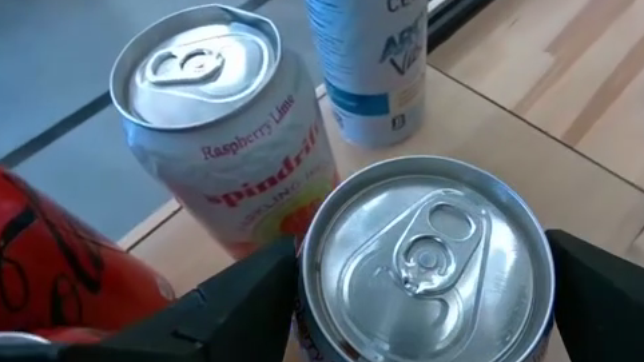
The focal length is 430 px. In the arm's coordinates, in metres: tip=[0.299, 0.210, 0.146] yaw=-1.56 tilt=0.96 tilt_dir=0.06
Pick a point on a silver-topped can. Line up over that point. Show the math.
Silver-topped can: at (424, 309)
Where the gripper would land: (421, 254)
Error right in the image ≈ 0.000 m
Error up in the image ≈ -0.018 m
Image right, in the arm's axes = (cos(yaw), sin(yaw)) = (cos(-1.56), sin(-1.56)) = (0.011, -1.000)
Image up, in the arm's axes = (-sin(yaw), cos(yaw)) = (1.000, 0.011)
Move = error right · image right + error up · image up = 0.000 · (0.011, -1.000) + (-0.018) · (1.000, 0.011) = (-0.018, 0.000) m
New position = tip + move = (0.299, 0.210) + (-0.018, 0.000) = (0.281, 0.210) m
Length of the move = √((-0.018)² + 0.000²) = 0.018 m
Lined up before the move (within 0.02 m)? 0.018 < 0.02, so yes
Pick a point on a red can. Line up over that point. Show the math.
Red can: at (44, 275)
Where the gripper would land: (421, 254)
Error right in the image ≈ -0.115 m
Error up in the image ≈ 0.004 m
Image right, in the arm's axes = (cos(yaw), sin(yaw)) = (cos(-1.56), sin(-1.56)) = (0.011, -1.000)
Image up, in the arm's axes = (-sin(yaw), cos(yaw)) = (1.000, 0.011)
Move = error right · image right + error up · image up = -0.115 · (0.011, -1.000) + 0.004 · (1.000, 0.011) = (0.003, 0.115) m
New position = tip + move = (0.299, 0.210) + (0.003, 0.115) = (0.302, 0.325) m
Length of the move = √(0.003² + 0.115²) = 0.115 m
Lined up before the move (within 0.02 m)? 0.115 ≥ 0.02, so no
